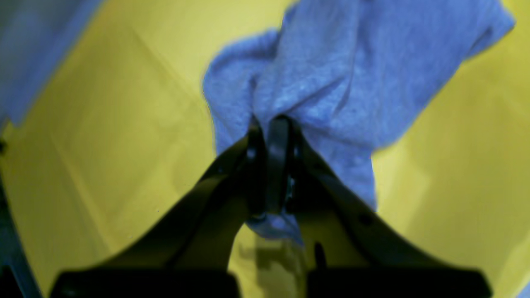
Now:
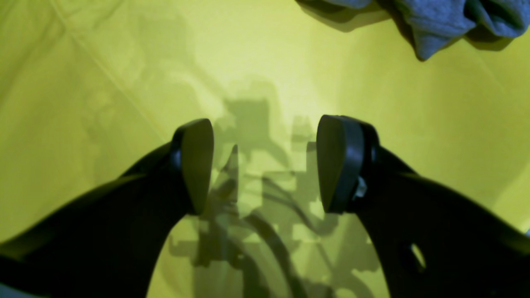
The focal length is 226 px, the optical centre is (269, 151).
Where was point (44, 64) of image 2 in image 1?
[189, 141]
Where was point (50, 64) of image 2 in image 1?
[193, 140]
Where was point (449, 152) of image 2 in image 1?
[513, 183]
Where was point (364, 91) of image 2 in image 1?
[425, 139]
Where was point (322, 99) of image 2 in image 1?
[390, 148]
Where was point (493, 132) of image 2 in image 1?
out of view
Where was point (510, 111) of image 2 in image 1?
out of view
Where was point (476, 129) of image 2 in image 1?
out of view
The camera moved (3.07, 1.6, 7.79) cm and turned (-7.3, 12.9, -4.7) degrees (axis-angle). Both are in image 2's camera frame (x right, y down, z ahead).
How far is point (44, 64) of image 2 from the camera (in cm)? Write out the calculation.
Same point in image 1: (189, 141)
Lens distortion: too large to triangulate
Estimated depth ≈ 20.7 cm
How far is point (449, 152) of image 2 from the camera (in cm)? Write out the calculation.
Same point in image 1: (513, 183)
Lens distortion: too large to triangulate
Estimated depth ≈ 17.8 cm
